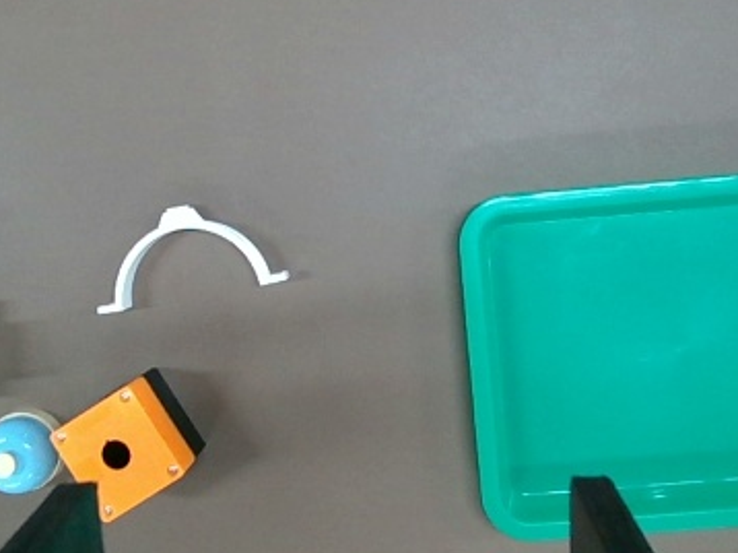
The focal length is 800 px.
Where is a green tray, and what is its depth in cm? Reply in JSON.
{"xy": [701, 343], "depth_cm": 61.6}
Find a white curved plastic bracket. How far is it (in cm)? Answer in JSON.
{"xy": [180, 219], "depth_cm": 62.0}
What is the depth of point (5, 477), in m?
0.606
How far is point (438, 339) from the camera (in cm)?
62.7
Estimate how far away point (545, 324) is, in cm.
62.2
